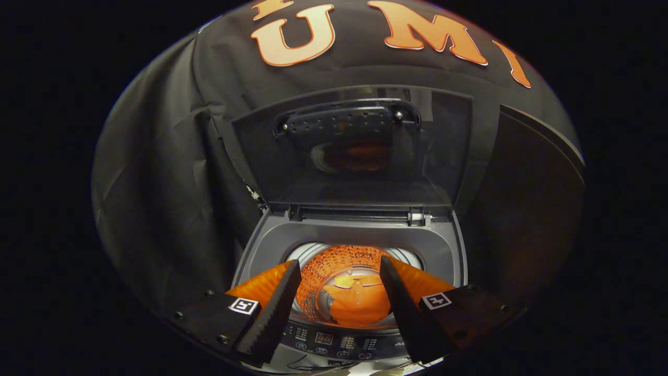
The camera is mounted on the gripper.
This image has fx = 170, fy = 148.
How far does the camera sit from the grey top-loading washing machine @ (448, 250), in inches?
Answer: about 10 inches
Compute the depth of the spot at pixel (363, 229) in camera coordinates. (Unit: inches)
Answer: about 14 inches
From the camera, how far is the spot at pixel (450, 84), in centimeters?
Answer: about 35 centimeters
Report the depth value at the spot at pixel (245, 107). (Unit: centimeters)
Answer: about 56 centimeters
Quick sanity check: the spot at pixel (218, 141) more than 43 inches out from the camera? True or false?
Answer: false
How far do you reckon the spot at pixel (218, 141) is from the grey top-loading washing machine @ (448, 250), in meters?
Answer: about 0.90 meters
